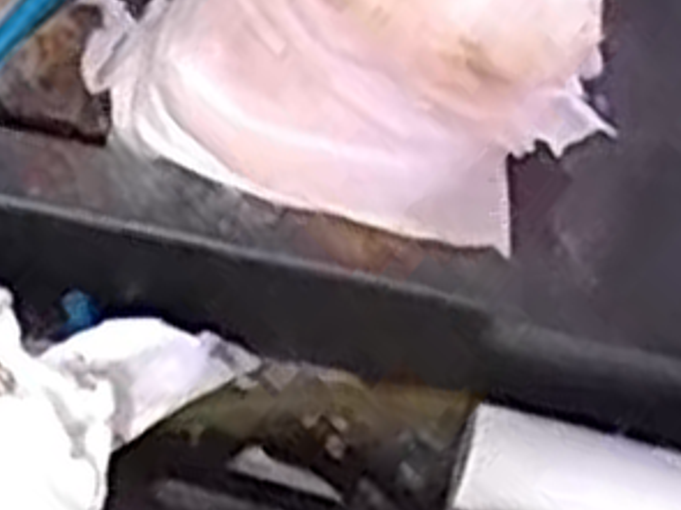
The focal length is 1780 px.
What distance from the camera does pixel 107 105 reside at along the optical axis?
1.473 feet

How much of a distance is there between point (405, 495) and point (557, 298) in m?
0.090

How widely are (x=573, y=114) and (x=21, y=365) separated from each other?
13.4 cm

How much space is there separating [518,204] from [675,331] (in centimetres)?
4.9

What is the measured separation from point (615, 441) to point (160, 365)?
0.136 meters

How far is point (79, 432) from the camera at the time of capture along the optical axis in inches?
14.83

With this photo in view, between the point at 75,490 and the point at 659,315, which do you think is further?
the point at 659,315

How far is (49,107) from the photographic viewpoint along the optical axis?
447mm

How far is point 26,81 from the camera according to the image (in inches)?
17.58

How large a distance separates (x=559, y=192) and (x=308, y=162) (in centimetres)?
6.9

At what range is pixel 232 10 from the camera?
15.69 inches

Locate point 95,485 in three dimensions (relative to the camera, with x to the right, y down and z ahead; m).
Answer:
(-0.050, 0.047, 0.366)

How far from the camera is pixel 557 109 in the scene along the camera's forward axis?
396mm

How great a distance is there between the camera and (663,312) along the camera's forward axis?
1.456ft

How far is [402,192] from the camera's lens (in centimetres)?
41.4

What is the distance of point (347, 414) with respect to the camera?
503mm

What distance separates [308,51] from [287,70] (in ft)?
0.036

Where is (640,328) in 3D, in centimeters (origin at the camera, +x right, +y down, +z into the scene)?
(7.3, 1.8, 44.5)

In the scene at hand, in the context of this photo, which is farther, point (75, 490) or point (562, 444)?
point (562, 444)

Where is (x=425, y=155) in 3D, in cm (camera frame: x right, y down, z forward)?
(1.9, -2.2, 40.2)
